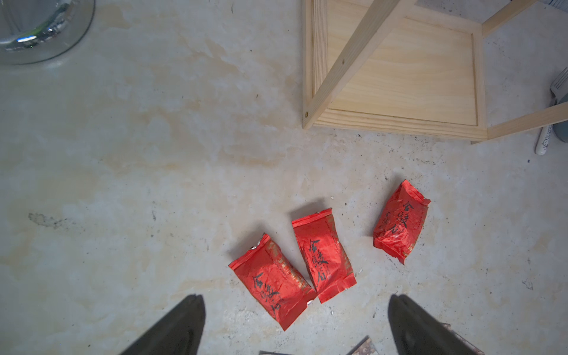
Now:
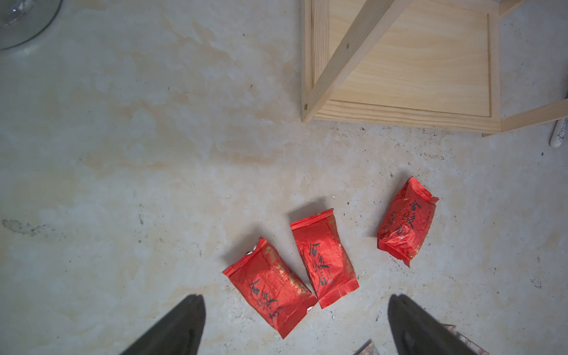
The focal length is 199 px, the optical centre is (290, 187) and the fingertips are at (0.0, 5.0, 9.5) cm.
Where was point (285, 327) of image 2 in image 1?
[287, 320]
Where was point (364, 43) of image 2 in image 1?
[358, 58]
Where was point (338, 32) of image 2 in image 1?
[336, 48]
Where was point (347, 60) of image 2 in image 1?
[343, 72]
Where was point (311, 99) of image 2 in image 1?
[311, 108]
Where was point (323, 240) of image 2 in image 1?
[322, 237]
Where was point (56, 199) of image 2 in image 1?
[77, 195]
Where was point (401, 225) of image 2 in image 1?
[395, 224]
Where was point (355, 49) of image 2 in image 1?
[350, 63]
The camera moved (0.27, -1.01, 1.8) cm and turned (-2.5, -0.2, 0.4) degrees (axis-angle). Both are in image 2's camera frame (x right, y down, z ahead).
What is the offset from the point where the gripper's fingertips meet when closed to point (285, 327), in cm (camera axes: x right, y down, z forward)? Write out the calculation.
In image 1: (287, 320)
Lens distortion: small
With the camera's turn undone = (287, 320) rotated by (2.5, 0.2, -0.4) degrees = (289, 308)
Shift in y = 308 − 327 = -19 px
Pixels from centre = 308 − 187 = 121 px
Depth = (focal length × move down − pixels from centre × move ahead) ÷ shift = (199 × (-1.01) − 121 × 1.8) ÷ (-19) = (-200.99 − 217.8) ÷ (-19) = -418.79 ÷ (-19) = 22.0 cm
Right of the camera ≈ -0.6 cm
Down from the camera ≈ 14.4 cm
Offset = (right, down, depth) − fingertips = (-0.6, 14.4, 22.0) − (0.0, 5.0, 9.5) = (-0.6, 9.4, 12.5) cm
Between the fingers? no
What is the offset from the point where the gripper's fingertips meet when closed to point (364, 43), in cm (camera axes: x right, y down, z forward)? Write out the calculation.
In image 1: (358, 58)
Lens distortion: small
With the camera's turn undone = (358, 58) rotated by (2.5, 0.2, -0.4) degrees = (360, 45)
Shift in x = 360 − 364 = -4 px, too small to triangulate
Estimated depth ≈ 12.1 cm
Right of the camera ≈ 4.5 cm
Down from the camera ≈ -8.3 cm
Offset = (right, down, depth) − fingertips = (4.5, -8.3, 12.1) − (0.0, 5.0, 9.5) = (4.5, -13.3, 2.6) cm
Between the fingers? no
